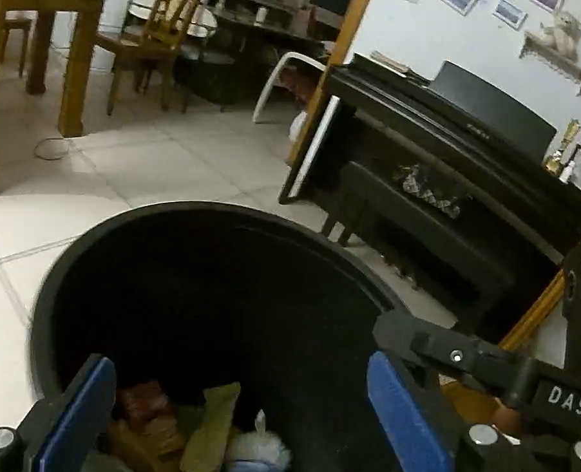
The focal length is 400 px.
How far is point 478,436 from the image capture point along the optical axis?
7.6 cm

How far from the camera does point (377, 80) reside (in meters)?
1.714

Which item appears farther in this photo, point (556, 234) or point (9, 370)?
point (556, 234)

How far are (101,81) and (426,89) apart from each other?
2.403 meters

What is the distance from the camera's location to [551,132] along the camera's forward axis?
4.459 ft

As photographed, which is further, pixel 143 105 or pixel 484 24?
pixel 143 105

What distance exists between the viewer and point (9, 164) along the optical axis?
1.486 meters

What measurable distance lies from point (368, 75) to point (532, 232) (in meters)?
1.011

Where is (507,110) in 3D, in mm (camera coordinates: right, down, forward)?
(948, -544, 1481)

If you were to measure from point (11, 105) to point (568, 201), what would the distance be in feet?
9.551

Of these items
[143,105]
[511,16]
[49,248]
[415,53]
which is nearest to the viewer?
[49,248]

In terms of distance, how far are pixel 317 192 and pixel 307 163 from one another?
0.565 ft

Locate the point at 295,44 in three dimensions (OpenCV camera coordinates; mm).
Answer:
(98, -1930, 3707)

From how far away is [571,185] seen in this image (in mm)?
1274

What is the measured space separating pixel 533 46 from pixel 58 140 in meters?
2.444

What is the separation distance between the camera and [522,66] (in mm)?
1562

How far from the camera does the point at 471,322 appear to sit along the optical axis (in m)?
1.484

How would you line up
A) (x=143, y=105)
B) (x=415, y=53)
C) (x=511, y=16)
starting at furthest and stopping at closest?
(x=143, y=105) → (x=415, y=53) → (x=511, y=16)

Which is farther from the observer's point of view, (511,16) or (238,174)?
(238,174)

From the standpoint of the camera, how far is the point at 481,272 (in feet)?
4.552

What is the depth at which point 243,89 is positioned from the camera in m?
3.273

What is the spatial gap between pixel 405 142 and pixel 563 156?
2.273 feet

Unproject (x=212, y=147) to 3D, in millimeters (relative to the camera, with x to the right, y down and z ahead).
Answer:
(-479, -563, 2434)
